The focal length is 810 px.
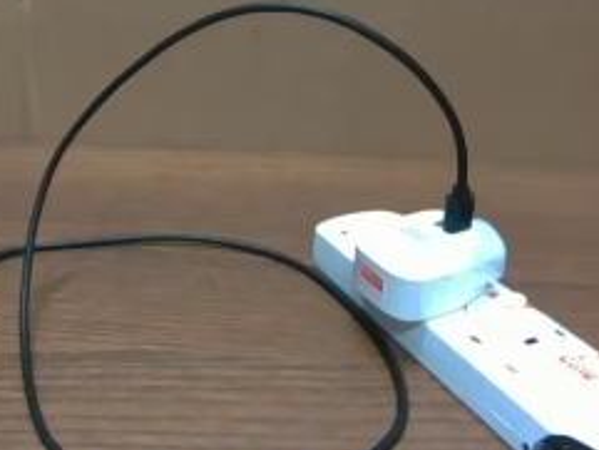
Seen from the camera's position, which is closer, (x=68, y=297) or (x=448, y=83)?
(x=68, y=297)

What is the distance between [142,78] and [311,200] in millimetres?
162

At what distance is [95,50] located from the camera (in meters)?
0.593

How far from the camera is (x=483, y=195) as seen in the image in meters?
0.596

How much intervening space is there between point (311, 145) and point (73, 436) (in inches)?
13.57

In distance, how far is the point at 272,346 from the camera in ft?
1.379

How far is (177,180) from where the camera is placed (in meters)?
0.582

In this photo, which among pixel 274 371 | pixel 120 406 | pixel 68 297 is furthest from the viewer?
pixel 68 297

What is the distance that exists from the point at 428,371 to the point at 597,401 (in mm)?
76

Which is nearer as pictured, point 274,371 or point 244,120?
point 274,371

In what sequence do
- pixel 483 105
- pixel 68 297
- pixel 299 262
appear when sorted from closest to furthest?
pixel 68 297 < pixel 299 262 < pixel 483 105

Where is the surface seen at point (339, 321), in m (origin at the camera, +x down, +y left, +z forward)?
(0.051, -0.019, 0.446)

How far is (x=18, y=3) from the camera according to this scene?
57.4cm

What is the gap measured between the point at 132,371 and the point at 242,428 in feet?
0.209

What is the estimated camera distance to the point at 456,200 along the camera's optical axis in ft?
1.355

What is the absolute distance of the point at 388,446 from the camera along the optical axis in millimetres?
365

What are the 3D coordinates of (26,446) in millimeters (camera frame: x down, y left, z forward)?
(97, 119, 341)

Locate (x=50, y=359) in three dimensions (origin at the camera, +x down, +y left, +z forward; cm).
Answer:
(6.8, 12.4, 39.3)

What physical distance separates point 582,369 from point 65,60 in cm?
41.0

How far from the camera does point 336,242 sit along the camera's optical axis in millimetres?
463

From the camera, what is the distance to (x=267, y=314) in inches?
17.49

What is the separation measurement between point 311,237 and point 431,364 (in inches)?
5.43

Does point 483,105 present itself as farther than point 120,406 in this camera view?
Yes
